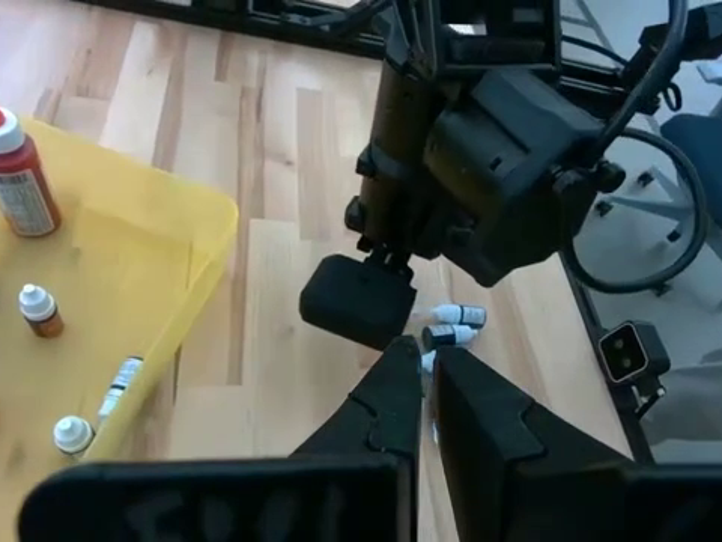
Operator: Compute the norm of the vector from the spot at (312, 359) to the spot at (178, 279). (Unit: cm) Just the number.
Robot: 12.2
Operator: Compute the norm of the vector from the spot at (143, 438) to the spot at (15, 205). (Unit: cm) Just the number.
Robot: 18.1
Operator: Compute the norm of the vector from the spot at (194, 359) to the spot at (324, 365). (Unit: cm) Just the number.
Robot: 9.4
Operator: Camera-to-spot at (143, 438) range? (Unit: cm) Just the number.
Robot: 31.8
